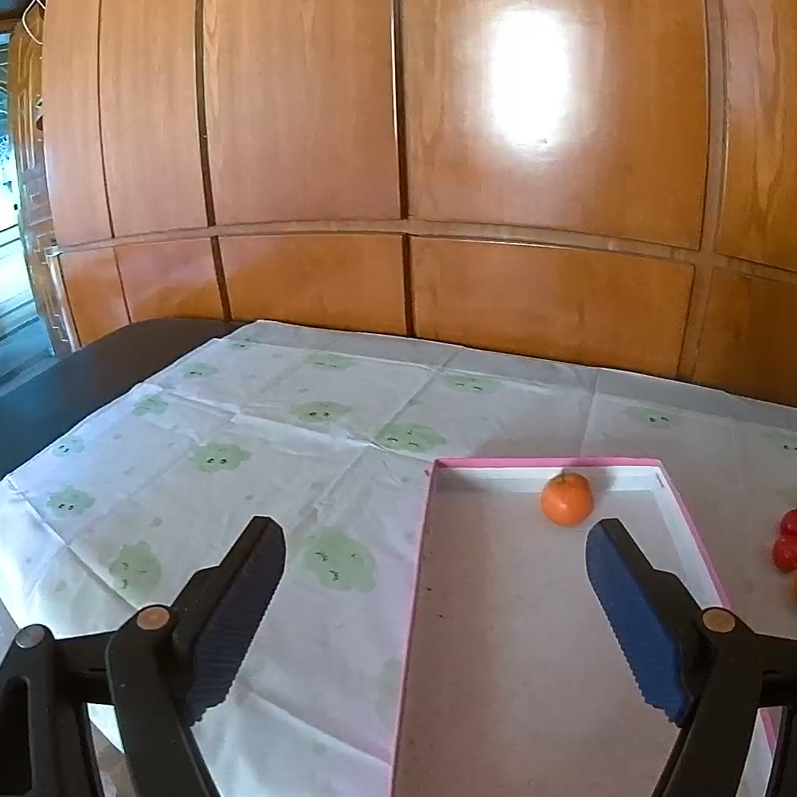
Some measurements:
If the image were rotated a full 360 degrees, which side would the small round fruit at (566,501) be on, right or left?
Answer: Right
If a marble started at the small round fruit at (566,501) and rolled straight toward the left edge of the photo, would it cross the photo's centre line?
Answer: Yes
